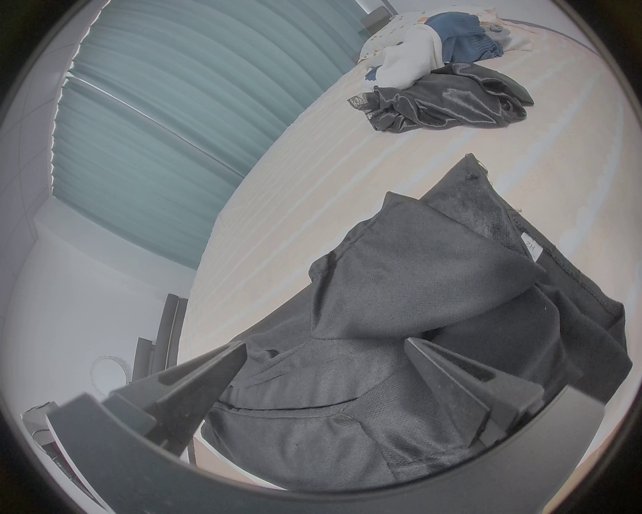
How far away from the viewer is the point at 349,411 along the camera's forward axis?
11.4 cm

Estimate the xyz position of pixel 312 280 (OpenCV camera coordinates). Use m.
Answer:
(-0.010, 0.029, 0.213)

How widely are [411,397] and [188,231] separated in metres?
2.325

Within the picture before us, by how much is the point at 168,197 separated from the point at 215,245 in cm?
123.2

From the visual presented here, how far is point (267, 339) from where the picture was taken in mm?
227

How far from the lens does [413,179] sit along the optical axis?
17.2cm

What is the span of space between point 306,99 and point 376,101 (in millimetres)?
1286

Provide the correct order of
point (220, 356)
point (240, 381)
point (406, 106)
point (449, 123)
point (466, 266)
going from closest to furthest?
point (220, 356)
point (466, 266)
point (449, 123)
point (406, 106)
point (240, 381)

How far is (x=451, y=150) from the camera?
0.148 m

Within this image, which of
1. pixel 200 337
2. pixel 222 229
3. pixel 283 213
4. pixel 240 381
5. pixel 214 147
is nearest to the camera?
pixel 240 381

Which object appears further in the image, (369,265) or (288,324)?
(288,324)

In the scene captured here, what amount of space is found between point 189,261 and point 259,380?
8.348 ft

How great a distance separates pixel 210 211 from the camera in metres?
1.609

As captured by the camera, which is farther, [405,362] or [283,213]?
[283,213]

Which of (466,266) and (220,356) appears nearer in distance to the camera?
(220,356)

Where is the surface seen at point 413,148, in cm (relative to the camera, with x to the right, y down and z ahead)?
(12.2, -14.2, 18.8)

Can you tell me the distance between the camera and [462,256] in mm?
109

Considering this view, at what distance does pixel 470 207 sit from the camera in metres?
0.116

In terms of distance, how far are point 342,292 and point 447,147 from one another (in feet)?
0.679

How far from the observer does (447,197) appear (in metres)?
0.130

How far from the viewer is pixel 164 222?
5.003 ft

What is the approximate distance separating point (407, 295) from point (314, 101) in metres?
1.553

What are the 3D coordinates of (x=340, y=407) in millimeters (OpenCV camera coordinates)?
(18, 131, 121)
